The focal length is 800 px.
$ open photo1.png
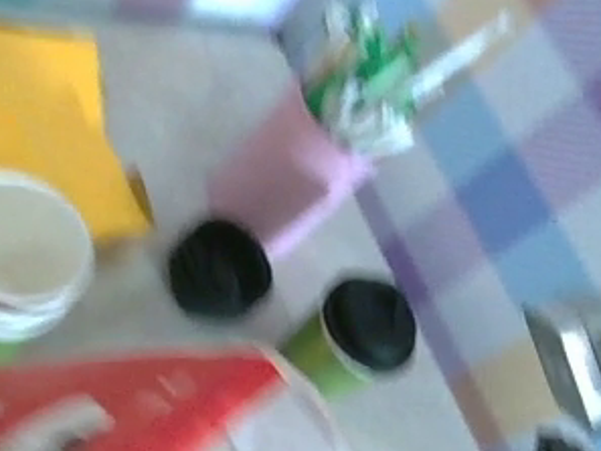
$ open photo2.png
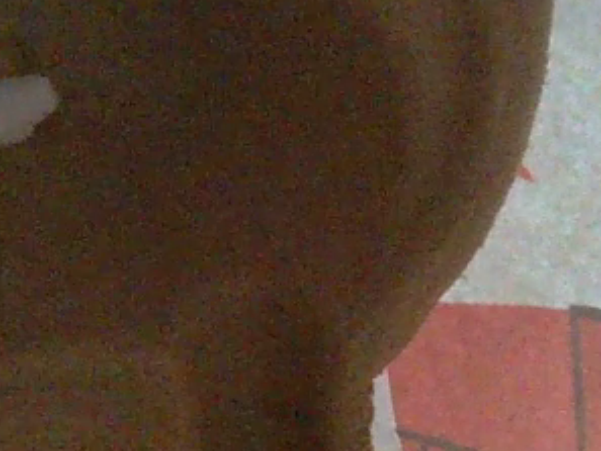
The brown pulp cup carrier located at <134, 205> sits 0.102 metres from the camera.
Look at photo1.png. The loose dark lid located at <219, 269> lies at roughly 0.684 metres from the camera.
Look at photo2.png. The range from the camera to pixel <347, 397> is 0.089 metres.
